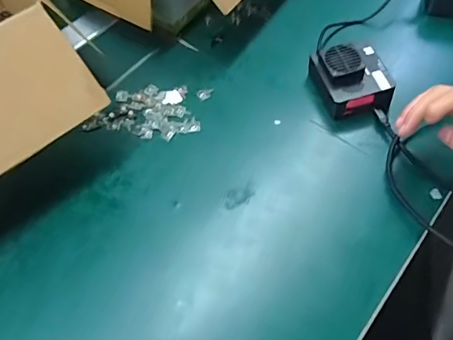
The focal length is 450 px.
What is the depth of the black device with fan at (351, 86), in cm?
50.2
